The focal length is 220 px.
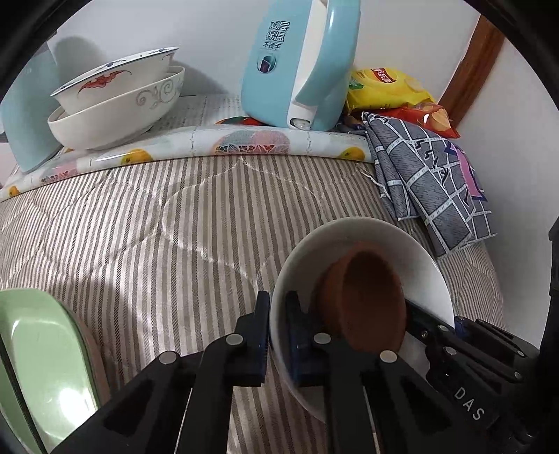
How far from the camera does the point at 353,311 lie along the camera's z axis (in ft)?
0.389

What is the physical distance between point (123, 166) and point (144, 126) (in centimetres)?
5.0

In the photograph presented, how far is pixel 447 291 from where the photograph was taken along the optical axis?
0.109m

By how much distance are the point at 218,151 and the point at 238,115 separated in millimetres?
108

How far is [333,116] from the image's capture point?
240mm

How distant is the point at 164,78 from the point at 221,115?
0.337ft

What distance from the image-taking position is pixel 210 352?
0.070 m

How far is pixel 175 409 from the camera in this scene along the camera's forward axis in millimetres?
49

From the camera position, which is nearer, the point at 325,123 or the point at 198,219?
the point at 198,219

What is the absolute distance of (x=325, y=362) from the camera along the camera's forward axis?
7.0cm

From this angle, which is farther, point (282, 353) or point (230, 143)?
point (230, 143)

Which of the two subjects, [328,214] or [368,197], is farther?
[368,197]

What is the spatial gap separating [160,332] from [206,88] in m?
0.369

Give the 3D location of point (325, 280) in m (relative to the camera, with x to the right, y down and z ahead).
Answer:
(0.025, 0.019, 0.107)

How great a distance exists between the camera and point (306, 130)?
8.56 inches

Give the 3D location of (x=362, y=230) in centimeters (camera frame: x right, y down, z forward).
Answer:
(5.3, -0.8, 12.6)

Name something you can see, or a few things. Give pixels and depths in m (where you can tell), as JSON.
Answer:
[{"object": "small brown bowl", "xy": [367, 300], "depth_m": 0.123}, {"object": "green plate", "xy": [38, 367]}, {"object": "fruit-print mat", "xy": [224, 147], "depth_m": 0.197}, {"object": "white bowl", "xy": [384, 244], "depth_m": 0.132}, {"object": "light-blue kettle", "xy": [300, 66], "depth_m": 0.169}, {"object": "folded grey checked cloth", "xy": [430, 182], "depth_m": 0.174}]

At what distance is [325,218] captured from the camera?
0.649 ft
